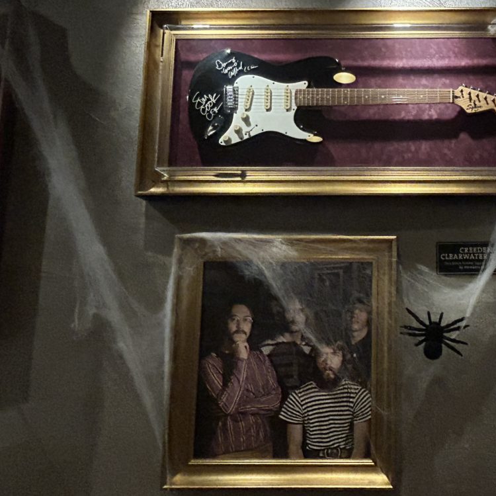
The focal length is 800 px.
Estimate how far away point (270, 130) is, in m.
2.44
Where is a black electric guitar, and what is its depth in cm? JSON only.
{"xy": [291, 88], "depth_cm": 245.0}
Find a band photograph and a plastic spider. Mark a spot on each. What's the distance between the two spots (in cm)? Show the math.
Band photograph: pixel (282, 362), depth: about 235.1 cm
Plastic spider: pixel (434, 334), depth: about 231.7 cm
Offset in the image plane: about 45.4 cm
Depth offset = 235.1 - 231.7 = 3.4 cm
Distance = sqrt(offset in the image plane^2 + depth offset^2) = sqrt(45.4^2 + 3.4^2) = 45.5 cm
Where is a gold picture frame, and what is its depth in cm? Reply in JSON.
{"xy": [343, 176], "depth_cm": 242.0}
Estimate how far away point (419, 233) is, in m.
2.42
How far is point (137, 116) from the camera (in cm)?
252.3
